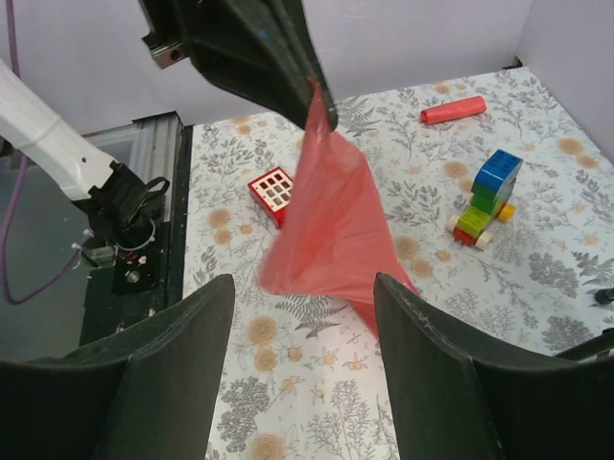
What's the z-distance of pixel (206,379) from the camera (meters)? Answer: 0.110
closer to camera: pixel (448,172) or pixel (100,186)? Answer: pixel (100,186)
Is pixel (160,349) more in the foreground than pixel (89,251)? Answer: Yes
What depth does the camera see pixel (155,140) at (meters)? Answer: 0.770
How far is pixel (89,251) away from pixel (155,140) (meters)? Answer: 0.273
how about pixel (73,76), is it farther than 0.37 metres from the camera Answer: Yes
